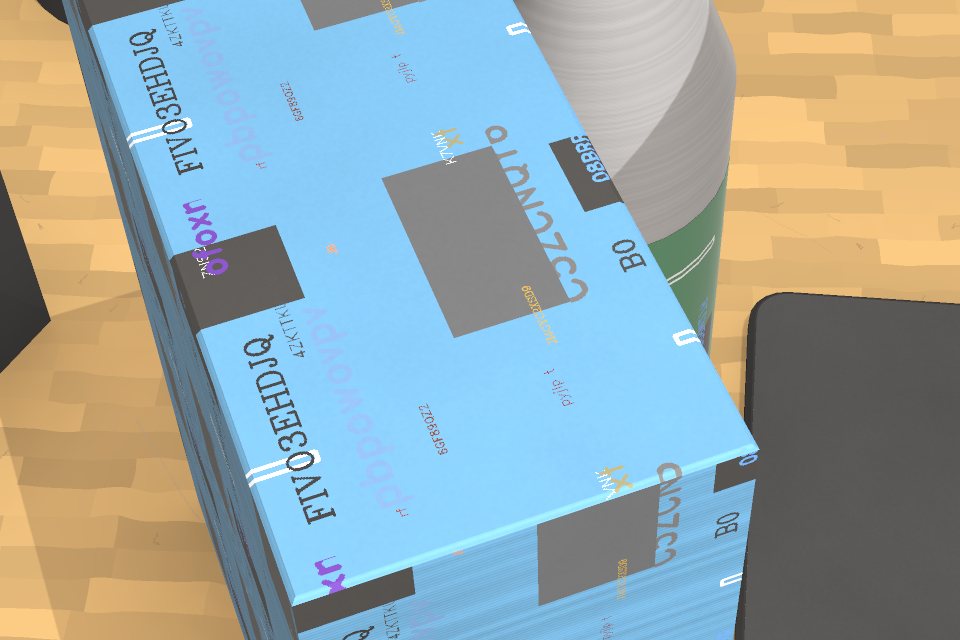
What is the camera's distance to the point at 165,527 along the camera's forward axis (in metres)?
0.504

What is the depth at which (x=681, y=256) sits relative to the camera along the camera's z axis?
416 mm

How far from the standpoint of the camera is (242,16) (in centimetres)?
30.2

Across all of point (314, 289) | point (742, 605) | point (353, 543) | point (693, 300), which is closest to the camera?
point (353, 543)

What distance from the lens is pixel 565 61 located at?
1.227 feet

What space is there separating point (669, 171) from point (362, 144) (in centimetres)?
11.9

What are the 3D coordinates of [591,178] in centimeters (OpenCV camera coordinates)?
(1.6, -2.0, 28.0)

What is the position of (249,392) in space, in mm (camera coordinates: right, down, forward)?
(-30, 9, 260)

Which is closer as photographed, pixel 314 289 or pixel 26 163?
pixel 314 289

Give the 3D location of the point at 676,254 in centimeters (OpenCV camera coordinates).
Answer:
(4.1, -1.4, 41.4)

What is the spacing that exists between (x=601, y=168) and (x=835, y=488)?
234mm

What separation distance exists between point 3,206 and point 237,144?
0.234m

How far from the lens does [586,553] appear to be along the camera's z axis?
25.7 centimetres

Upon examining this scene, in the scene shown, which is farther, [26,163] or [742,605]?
[26,163]

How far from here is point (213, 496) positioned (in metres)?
0.390

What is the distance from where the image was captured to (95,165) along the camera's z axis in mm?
580

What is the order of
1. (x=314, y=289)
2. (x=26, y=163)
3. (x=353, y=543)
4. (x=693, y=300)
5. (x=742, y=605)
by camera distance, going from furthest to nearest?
(x=26, y=163)
(x=742, y=605)
(x=693, y=300)
(x=314, y=289)
(x=353, y=543)

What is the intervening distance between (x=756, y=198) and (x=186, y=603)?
0.646ft

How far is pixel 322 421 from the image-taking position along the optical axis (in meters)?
0.256

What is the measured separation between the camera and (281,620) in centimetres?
27.6

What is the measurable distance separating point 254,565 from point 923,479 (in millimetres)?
238

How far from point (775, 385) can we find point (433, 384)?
26.8cm

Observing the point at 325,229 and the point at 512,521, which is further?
the point at 325,229
